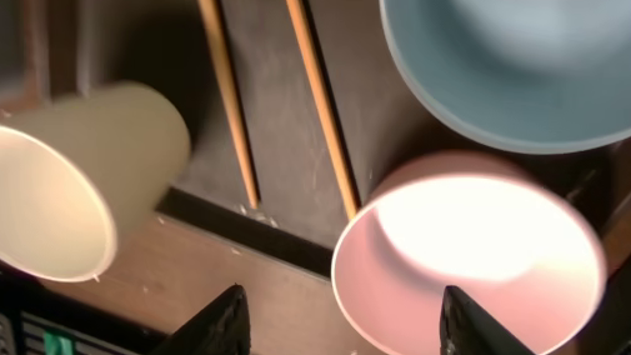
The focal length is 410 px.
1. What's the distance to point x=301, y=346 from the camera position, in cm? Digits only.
30.4
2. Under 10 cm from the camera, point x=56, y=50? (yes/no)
No.
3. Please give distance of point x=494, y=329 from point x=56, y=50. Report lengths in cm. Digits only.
25.2
